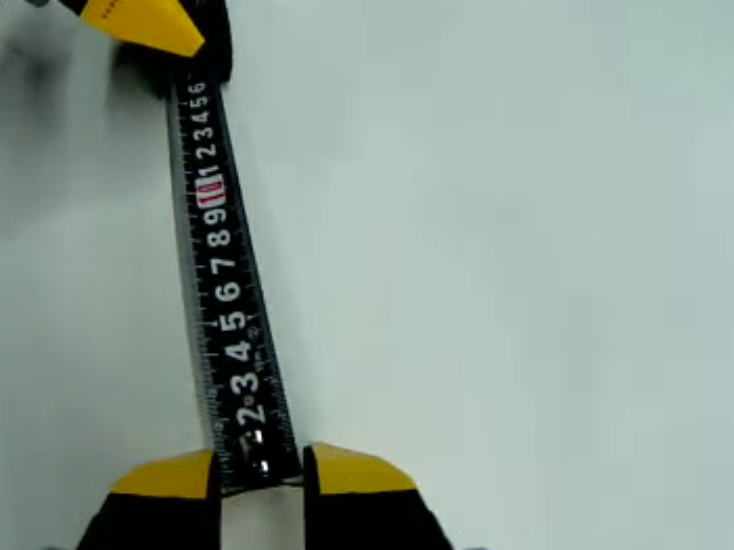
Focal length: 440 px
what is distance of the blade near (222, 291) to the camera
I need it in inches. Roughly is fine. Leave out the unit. 5
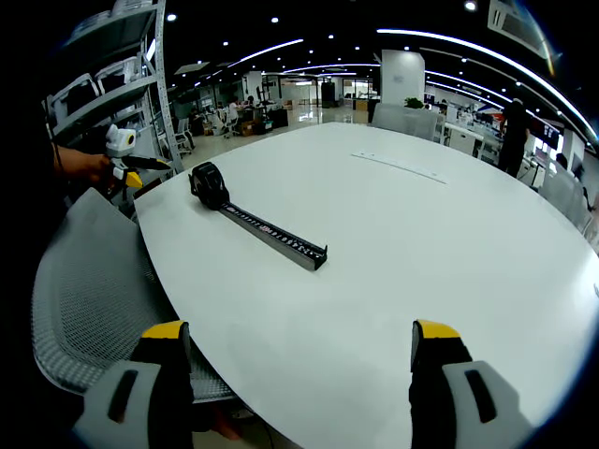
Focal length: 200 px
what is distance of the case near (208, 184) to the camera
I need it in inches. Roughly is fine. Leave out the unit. 13
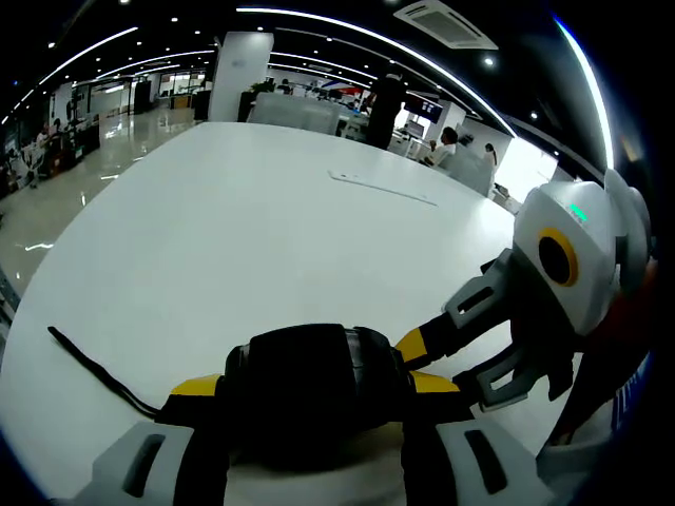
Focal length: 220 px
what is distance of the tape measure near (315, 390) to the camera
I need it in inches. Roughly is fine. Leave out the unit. 3
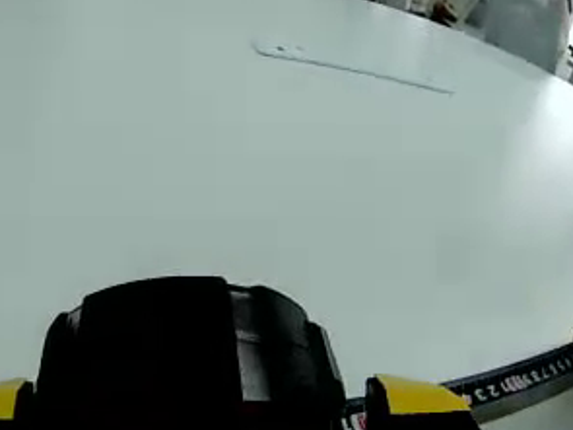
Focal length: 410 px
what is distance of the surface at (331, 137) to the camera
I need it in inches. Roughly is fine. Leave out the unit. 14
